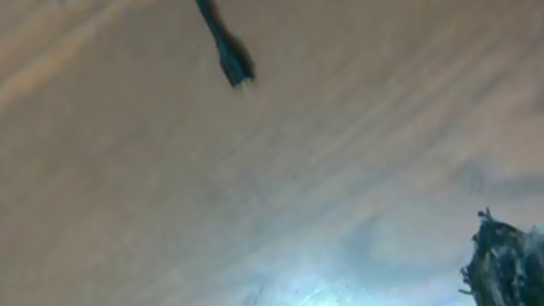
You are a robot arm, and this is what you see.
Question: Work out how far the spot at (177,152) is from the camera's viewpoint.
Answer: 13.2 inches

Question: Work out how far the spot at (416,143) is from the camera's viewpoint.
Answer: 12.3 inches

Question: Work out how far the spot at (198,182) is from the camera's viewpoint.
Answer: 13.1 inches

Question: Work out how far the spot at (215,241) is from the camera's viewpoint.
Answer: 13.2 inches

